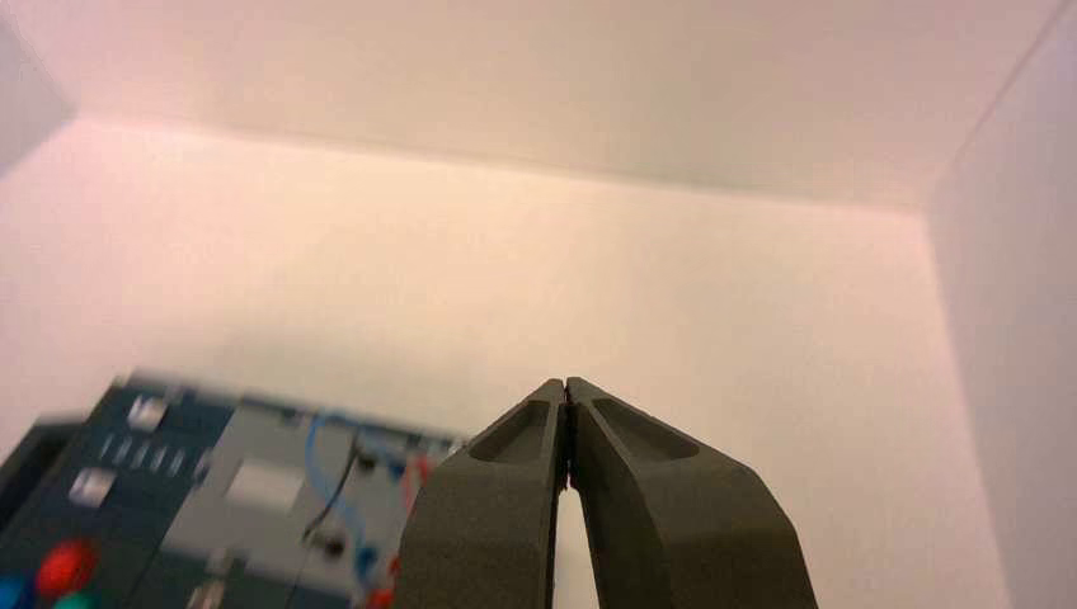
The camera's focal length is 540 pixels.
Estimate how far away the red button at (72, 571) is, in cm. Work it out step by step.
Physical size ≈ 3.1 cm
Edge pixels: (45, 558), (88, 579)
Size in pixels = sqrt((88 - 45)^2 + (579 - 558)^2) = 48 px
Distance from the camera = focal length * physical size / size in pixels = 540 * 3.1 / 48 = 34.9 cm
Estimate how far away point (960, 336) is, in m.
0.49
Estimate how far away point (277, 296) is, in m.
0.56
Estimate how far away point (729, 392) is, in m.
0.48
